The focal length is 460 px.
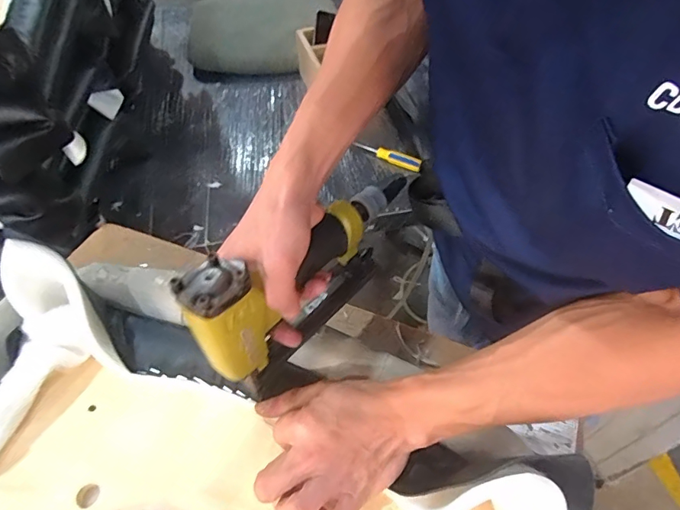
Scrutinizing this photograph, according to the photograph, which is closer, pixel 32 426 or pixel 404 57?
pixel 404 57

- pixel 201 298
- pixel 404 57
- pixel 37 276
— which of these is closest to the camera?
pixel 201 298

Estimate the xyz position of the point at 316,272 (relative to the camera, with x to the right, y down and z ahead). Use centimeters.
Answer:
(-2.0, 1.5, 40.2)

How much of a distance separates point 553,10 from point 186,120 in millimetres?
1207

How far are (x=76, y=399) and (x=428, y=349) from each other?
0.345m

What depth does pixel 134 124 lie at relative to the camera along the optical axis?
120.9 cm

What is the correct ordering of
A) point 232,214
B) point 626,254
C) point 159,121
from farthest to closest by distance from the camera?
1. point 159,121
2. point 232,214
3. point 626,254

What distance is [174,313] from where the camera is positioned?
49.4 centimetres

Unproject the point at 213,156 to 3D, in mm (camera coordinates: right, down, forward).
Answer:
(-314, -245, 1177)

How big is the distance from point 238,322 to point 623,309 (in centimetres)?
26.7

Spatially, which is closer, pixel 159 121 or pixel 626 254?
pixel 626 254

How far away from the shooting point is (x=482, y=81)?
266mm

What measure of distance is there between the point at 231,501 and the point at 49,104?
0.623 m

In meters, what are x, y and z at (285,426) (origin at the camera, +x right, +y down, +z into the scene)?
(-0.044, 0.141, 0.382)

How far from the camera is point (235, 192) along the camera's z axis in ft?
3.596

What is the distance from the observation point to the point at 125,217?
1045 mm

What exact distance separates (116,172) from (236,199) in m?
0.279

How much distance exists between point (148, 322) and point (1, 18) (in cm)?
57.5

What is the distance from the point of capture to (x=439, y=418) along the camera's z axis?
35.2cm

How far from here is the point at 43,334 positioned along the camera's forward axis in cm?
44.3

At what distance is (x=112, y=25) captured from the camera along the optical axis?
1011mm

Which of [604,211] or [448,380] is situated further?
[448,380]

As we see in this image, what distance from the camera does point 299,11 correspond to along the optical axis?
1486 millimetres
